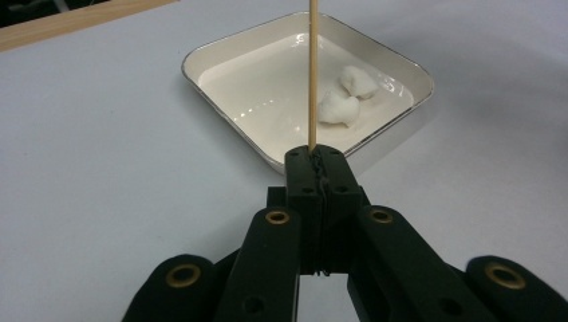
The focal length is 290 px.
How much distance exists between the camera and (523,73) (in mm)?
257

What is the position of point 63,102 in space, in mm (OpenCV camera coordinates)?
(-167, -44, 218)

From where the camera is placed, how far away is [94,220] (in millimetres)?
160

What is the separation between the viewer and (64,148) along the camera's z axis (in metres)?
0.190

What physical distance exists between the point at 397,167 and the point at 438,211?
0.119ft

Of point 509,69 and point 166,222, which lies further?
point 509,69

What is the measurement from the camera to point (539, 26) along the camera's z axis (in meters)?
0.311

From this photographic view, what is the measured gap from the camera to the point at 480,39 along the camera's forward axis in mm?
291

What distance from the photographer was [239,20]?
0.301 metres

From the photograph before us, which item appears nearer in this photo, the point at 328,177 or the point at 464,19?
the point at 328,177

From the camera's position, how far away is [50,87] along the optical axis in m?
0.228

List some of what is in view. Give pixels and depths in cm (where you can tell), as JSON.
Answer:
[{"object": "tray", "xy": [255, 87], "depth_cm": 23.0}, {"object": "thin wooden skewer", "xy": [312, 74]}]

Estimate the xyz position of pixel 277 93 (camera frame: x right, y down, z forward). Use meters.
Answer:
(-0.005, -0.053, 0.228)

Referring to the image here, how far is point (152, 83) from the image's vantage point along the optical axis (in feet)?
0.768

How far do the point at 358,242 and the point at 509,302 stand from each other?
0.100ft

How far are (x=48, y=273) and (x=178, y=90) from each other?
145 millimetres

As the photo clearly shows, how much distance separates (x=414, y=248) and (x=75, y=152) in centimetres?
20.9

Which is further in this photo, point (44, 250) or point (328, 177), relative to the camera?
point (44, 250)
